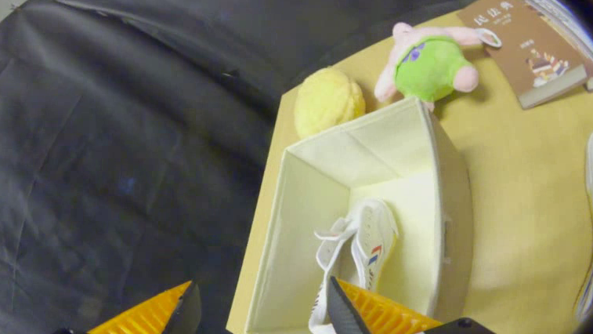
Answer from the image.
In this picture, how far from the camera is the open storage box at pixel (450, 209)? Around 177 mm.
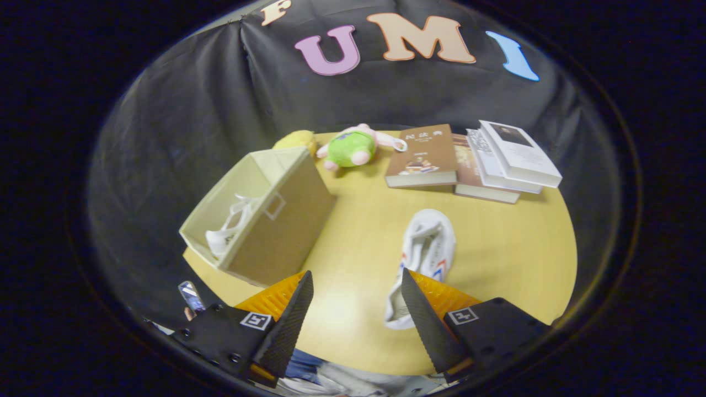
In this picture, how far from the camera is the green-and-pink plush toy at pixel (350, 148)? Around 446 mm.
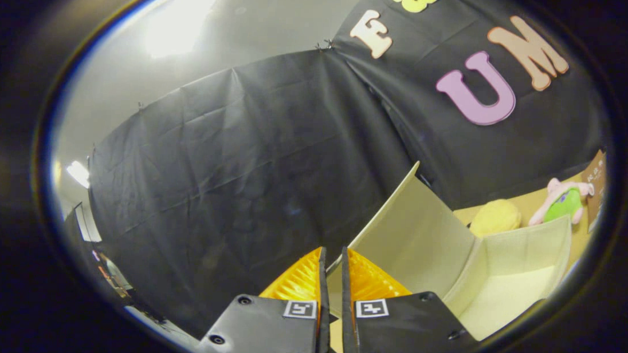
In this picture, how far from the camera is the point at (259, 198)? Around 750 mm.
